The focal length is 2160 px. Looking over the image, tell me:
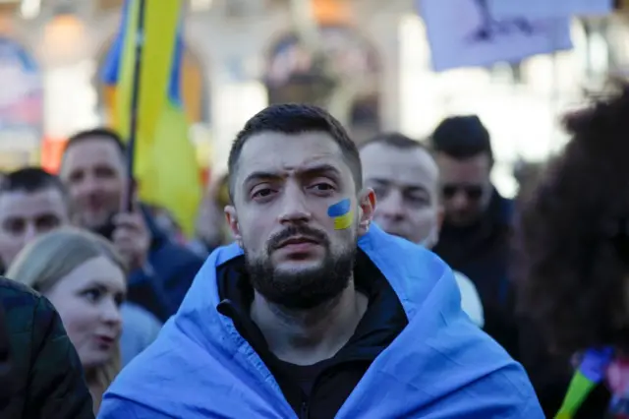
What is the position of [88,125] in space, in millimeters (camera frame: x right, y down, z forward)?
(-6097, -2272, 58315)

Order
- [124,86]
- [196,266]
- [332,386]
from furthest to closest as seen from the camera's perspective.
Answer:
[124,86]
[196,266]
[332,386]

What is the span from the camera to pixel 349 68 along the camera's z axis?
59.5 m

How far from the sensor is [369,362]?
4725 mm

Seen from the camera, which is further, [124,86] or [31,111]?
[31,111]

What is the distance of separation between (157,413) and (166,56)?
579cm

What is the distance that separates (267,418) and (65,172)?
4.77m

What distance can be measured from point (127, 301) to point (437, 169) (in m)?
1.32

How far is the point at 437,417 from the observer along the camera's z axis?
4.61 meters

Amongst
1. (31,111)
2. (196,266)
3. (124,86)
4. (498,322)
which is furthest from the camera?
(31,111)

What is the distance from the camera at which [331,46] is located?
59886mm

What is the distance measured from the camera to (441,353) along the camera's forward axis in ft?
15.5

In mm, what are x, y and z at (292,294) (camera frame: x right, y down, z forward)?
(-49, 187, 4751)

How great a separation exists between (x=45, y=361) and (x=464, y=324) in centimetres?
116

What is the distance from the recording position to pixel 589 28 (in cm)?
947

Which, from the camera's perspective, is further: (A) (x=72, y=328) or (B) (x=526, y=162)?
(A) (x=72, y=328)

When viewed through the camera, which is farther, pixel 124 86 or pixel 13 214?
pixel 124 86

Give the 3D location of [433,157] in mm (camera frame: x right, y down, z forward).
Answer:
(444, -192, 8017)

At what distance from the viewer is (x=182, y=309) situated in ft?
16.3

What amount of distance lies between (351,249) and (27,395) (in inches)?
41.0

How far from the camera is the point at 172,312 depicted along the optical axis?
8277mm

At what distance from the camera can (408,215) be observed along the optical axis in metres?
7.10

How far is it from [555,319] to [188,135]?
33.5ft
